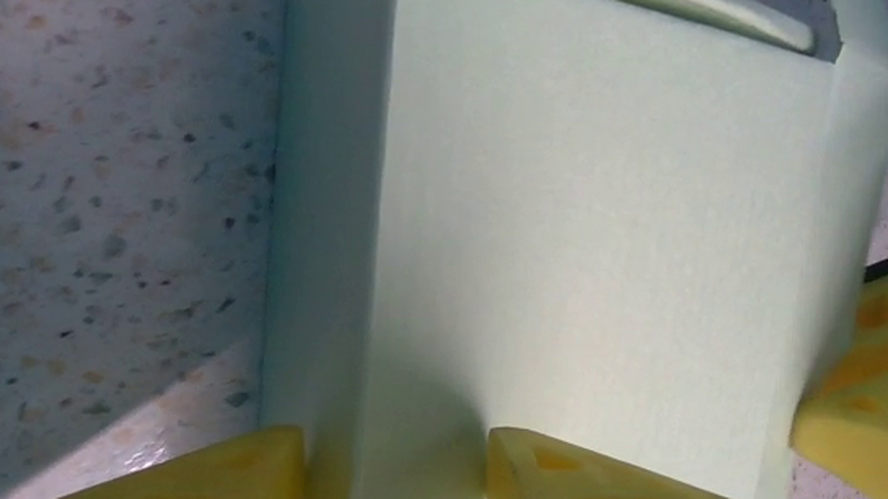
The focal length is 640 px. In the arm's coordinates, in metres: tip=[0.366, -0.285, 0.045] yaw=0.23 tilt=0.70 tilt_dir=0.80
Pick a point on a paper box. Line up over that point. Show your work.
Paper box: at (579, 181)
Going straight down, the gripper lands at: (394, 458)
Gap right in the picture ~ 0.026 m
Gap up in the picture ~ 0.040 m
Picture right, in the arm's axes = (cos(yaw), sin(yaw)) = (cos(0.23), sin(0.23)) = (0.974, 0.228)
Picture up, in the arm's axes = (-sin(yaw), cos(yaw)) = (-0.228, 0.974)
Move = gap right * picture right + gap up * picture up = 0.026 * (0.974, 0.228) + 0.040 * (-0.228, 0.974) = (0.016, 0.045) m
Target = tip + move = (0.366, -0.285) + (0.016, 0.045) = (0.382, -0.240) m
Distance to move = sqrt(0.016**2 + 0.045**2) = 0.048 m
Lined up before the move (within 0.02 m)? 0.048 >= 0.02, so no
